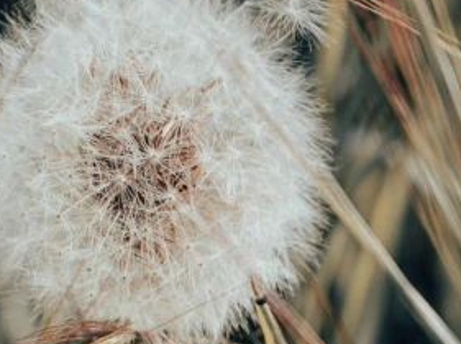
[request] Camera distance of point [255, 153] (centimeters)? Format: JSON
[reply] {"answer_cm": 14.4}
[request] Camera distance of point [64, 82] (centimeters)? Format: JSON
[reply] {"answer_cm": 14.6}
[request] Camera distance of point [174, 280] (centimeters)? Format: JSON
[reply] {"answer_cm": 14.0}
[request] Camera distance of the dandelion seed at [141, 154] (centimeters)? Format: JSON
[reply] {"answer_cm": 14.2}
